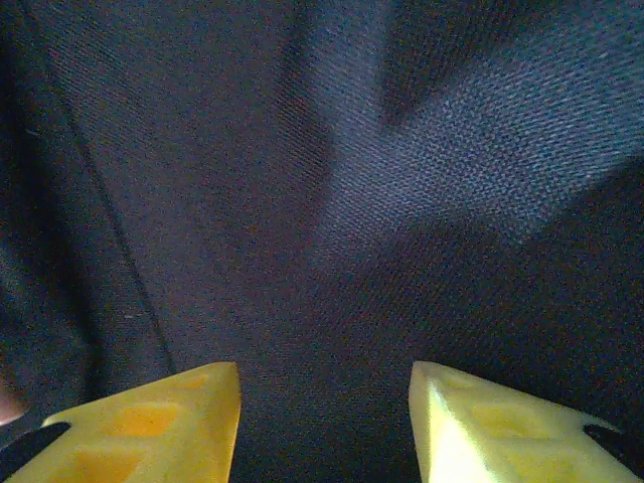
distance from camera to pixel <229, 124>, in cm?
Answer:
10.4 cm.
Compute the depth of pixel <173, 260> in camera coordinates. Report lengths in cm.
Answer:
11.8 cm.
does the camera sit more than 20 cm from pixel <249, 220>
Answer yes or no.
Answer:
No.
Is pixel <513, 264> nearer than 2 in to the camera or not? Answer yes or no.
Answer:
No.
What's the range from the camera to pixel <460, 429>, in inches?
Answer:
2.5 in.
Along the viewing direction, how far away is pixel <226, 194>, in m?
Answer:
0.108 m.
